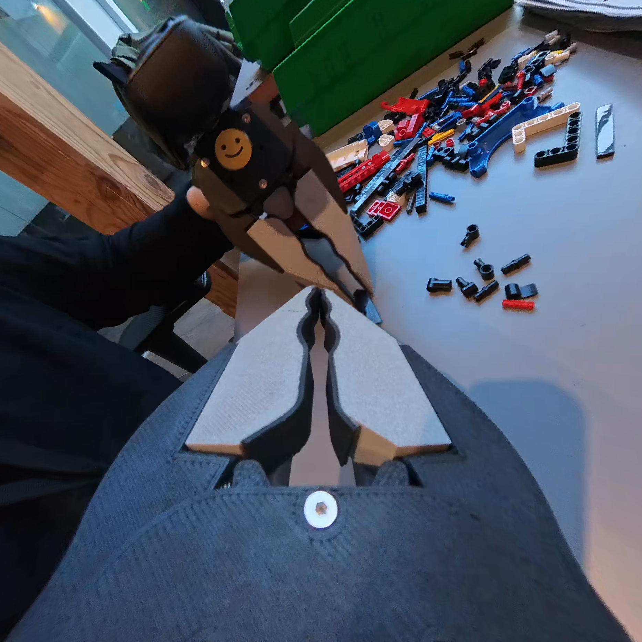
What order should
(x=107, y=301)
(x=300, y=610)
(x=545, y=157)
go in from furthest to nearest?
(x=107, y=301) → (x=545, y=157) → (x=300, y=610)

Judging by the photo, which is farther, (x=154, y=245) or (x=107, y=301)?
(x=107, y=301)

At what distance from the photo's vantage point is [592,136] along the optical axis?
0.189 meters

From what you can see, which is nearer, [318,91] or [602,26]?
[602,26]

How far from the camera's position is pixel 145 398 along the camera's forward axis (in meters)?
0.306

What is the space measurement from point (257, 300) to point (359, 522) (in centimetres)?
28.7

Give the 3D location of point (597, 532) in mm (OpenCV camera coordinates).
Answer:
(108, 83, 112)

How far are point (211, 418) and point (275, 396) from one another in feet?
0.055

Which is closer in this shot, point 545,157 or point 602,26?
point 545,157

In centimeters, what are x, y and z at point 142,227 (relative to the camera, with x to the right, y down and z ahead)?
(-22.5, -11.7, 34.5)

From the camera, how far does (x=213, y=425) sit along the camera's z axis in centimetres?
6.9

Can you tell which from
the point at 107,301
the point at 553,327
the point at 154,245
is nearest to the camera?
the point at 553,327

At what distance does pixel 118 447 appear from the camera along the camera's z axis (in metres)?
0.260

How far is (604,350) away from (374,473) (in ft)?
0.457

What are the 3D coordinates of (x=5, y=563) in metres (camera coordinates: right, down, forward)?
(-0.207, 0.158, 0.182)

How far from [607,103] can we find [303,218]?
226 millimetres

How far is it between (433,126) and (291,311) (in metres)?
0.283

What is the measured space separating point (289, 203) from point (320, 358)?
0.125 meters

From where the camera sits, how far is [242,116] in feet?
0.612

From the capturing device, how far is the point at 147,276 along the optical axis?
1.220 feet

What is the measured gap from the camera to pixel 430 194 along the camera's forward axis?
239 millimetres

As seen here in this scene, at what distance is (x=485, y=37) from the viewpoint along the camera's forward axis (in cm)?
31.1

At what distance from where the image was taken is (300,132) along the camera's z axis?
0.192 m
